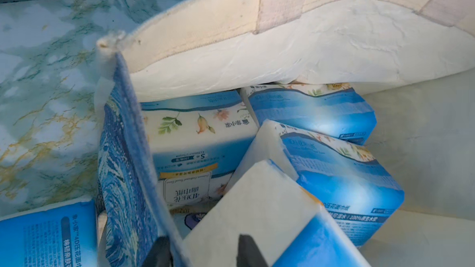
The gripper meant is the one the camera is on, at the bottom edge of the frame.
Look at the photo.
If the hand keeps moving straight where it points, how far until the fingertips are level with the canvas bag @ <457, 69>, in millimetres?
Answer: 168 millimetres
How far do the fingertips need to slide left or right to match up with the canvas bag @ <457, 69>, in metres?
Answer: 0.236 metres right
